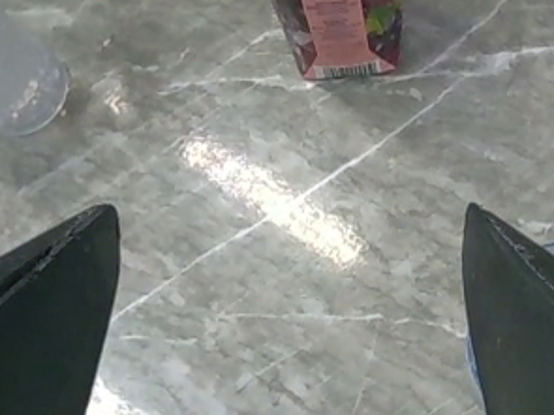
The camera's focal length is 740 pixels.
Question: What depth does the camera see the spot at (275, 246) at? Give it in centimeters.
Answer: 43.7 centimeters

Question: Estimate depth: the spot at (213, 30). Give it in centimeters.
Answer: 48.6 centimeters

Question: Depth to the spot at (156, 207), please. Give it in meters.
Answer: 0.460 meters

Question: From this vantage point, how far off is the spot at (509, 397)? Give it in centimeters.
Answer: 11.1 centimeters

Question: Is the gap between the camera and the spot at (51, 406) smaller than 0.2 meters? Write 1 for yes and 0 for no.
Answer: 1

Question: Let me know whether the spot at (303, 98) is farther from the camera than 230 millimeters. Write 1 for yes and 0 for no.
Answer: 1

